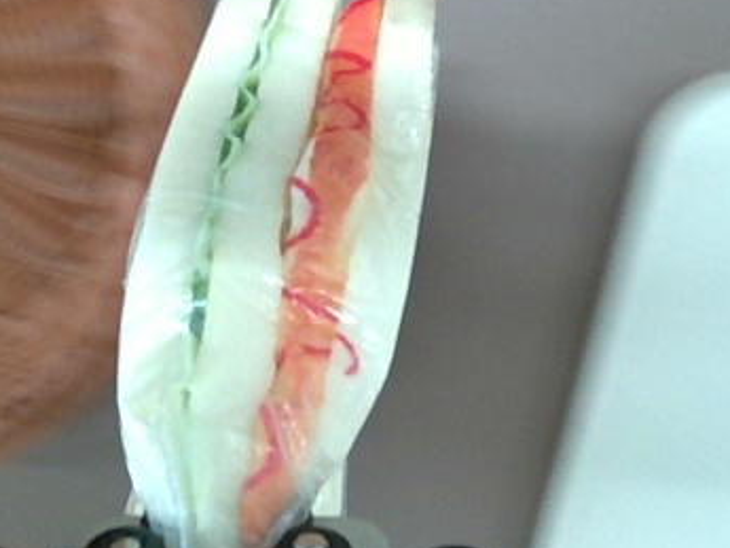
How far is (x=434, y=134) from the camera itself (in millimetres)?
312

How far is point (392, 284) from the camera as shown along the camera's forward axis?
5.54 inches

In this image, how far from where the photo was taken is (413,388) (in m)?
0.346

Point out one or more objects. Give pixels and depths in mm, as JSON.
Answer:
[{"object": "wrapped sandwich", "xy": [280, 312], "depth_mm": 132}]

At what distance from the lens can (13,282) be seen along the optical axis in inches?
12.42

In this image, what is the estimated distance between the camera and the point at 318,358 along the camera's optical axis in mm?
132

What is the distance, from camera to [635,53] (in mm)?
303

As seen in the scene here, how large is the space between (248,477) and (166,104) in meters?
0.164

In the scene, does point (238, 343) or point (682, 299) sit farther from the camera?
point (682, 299)

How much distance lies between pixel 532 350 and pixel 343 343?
21.9 centimetres

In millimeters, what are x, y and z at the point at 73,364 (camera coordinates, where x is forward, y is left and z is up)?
(281, 102, -32)

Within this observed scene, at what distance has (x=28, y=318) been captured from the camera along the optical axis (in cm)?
31.1

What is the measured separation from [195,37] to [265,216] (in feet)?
0.562

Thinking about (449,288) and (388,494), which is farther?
(388,494)

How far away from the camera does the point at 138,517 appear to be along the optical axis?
0.130 metres

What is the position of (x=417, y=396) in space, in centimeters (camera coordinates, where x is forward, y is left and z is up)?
(34.8, -2.1, -5.0)

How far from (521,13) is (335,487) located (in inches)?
8.50

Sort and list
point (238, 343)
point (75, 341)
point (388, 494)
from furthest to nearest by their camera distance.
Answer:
1. point (388, 494)
2. point (75, 341)
3. point (238, 343)
